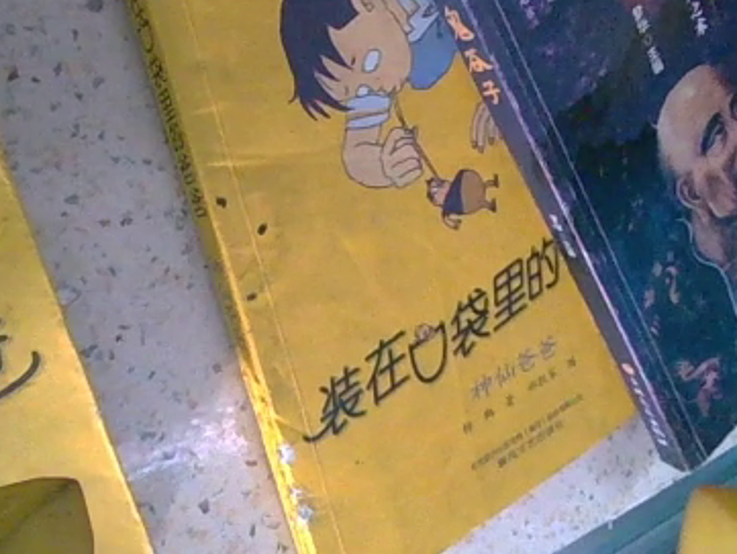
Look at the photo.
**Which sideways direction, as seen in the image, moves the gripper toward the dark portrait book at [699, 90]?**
Right

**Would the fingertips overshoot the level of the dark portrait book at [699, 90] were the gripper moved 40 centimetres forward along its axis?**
Yes

